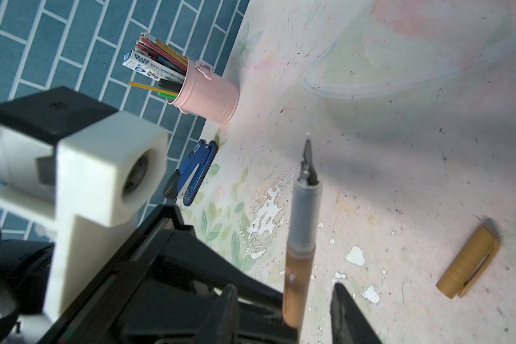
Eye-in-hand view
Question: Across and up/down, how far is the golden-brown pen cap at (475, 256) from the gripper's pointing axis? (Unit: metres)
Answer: Right 0.15m, down 0.06m

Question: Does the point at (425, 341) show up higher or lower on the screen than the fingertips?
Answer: Lower

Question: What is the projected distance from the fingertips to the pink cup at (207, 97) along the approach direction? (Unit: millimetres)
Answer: 409mm

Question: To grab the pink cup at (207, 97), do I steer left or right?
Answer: Left

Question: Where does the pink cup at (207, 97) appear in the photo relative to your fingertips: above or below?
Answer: Above

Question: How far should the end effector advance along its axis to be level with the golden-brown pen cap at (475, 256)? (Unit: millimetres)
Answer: 72mm

